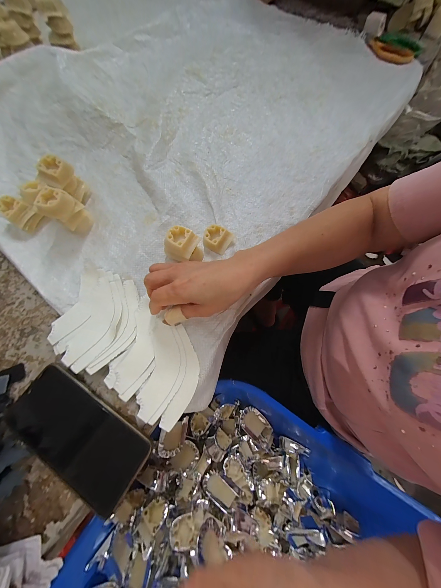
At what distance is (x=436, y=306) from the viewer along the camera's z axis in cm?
18.4

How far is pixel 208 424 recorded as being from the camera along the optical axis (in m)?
0.314

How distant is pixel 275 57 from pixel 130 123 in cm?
38.4

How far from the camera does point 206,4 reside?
1.731ft

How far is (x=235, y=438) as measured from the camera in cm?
35.0

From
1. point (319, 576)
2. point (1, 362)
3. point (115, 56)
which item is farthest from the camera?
point (115, 56)

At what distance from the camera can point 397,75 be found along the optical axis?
46.9cm

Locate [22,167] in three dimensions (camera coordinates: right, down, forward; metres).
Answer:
(-0.343, -0.219, 0.345)

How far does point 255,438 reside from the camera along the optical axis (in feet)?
1.128

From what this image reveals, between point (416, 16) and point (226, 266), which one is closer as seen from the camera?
point (226, 266)

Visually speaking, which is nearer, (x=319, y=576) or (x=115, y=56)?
(x=319, y=576)

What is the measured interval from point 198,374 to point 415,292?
24.9 cm

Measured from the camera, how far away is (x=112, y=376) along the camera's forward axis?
24.1cm

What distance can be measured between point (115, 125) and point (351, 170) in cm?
47.1

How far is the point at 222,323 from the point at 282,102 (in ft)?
1.598

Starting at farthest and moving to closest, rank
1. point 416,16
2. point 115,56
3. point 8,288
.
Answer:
point 416,16
point 115,56
point 8,288

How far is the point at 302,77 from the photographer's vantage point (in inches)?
18.09

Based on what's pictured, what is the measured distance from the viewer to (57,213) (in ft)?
0.883

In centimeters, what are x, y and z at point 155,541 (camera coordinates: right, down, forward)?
(-8.0, 30.5, 24.5)

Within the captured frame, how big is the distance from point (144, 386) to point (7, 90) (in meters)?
0.570

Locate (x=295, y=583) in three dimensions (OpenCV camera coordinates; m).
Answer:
(0.062, 0.239, 0.163)

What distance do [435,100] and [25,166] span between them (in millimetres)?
1460

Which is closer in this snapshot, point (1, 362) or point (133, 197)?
point (1, 362)
